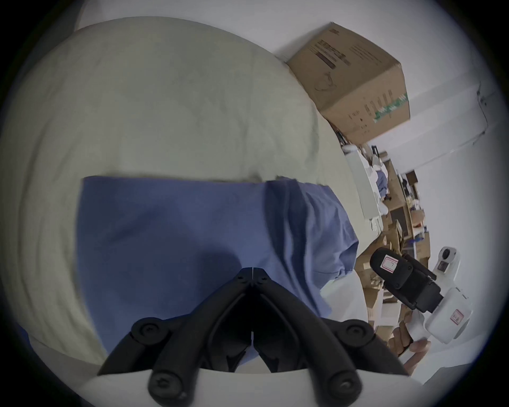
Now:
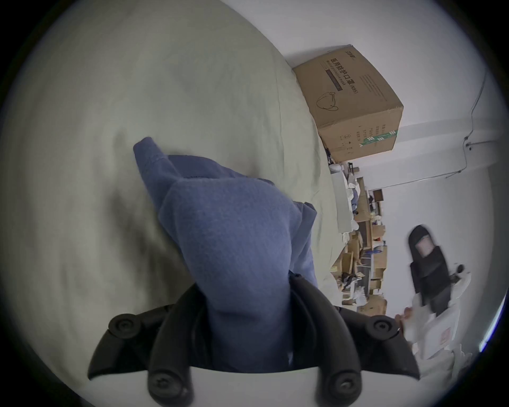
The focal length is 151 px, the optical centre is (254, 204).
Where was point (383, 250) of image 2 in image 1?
[424, 236]
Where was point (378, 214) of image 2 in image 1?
[415, 198]
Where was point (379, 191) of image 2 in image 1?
[412, 172]
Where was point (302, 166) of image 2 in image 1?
[285, 143]
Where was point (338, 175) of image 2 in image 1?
[353, 155]
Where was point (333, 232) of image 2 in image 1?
[355, 218]
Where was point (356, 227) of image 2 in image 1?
[385, 211]
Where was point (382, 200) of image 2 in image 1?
[417, 182]
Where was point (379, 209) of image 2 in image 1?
[415, 193]
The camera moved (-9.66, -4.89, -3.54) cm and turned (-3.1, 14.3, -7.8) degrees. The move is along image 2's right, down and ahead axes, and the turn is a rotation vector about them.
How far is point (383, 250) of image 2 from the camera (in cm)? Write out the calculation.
In image 1: (424, 236)
Lens distortion: too large to triangulate
Estimated depth ~ 181.3 cm
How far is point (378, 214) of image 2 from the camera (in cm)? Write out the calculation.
In image 1: (415, 198)
Lens distortion: too large to triangulate
Estimated depth ~ 199.4 cm
